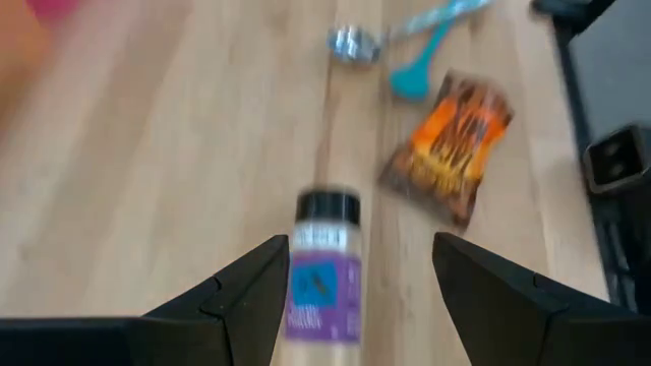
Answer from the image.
Operator: Depth to the spot at <622, 216>, please. I need it in cm. Leave out the unit.
Robot: 26.0
Operator: Where along the depth axis is the spot at <570, 28>, counting from the camera in cm? Leave out the unit.
Robot: 35.4
Operator: Can you tell how far the spot at <378, 72> is from the camera in cm? Leave out the unit.
Robot: 30.6
Operator: How far off is the spot at <188, 120> from whoever took this picture in cm? Leave out the unit.
Robot: 26.8
Operator: Camera-to-spot at <48, 69> range in cm? Leave out the unit.
Robot: 27.3
